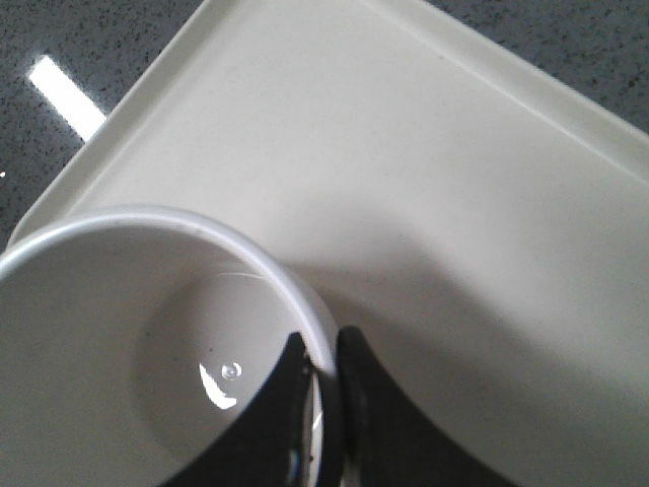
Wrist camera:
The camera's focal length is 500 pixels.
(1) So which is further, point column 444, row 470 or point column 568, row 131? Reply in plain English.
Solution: I'd go with point column 568, row 131.
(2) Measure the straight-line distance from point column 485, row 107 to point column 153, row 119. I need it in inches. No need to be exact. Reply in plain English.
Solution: About 6 inches.
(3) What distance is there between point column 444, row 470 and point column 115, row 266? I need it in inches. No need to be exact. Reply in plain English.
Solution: About 4 inches, straight-line.
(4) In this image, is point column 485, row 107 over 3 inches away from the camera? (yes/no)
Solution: yes
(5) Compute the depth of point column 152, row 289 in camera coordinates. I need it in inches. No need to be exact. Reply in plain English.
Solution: I'd estimate 6 inches.
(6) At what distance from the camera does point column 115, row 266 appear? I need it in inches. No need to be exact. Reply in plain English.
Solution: Its depth is about 5 inches.
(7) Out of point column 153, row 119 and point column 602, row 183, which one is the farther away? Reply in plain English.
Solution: Point column 153, row 119 is the farther one.
